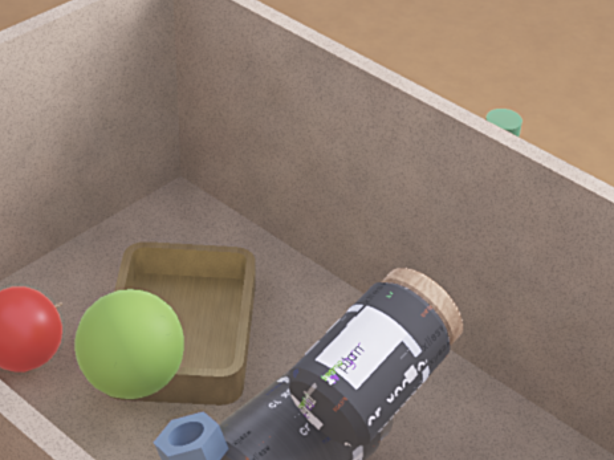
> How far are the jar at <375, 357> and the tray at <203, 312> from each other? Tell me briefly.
Approximately 26.8 centimetres.
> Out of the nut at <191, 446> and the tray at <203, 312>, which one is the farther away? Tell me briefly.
The tray is the farther one.
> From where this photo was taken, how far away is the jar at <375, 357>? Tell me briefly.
Maybe 76.1 centimetres.
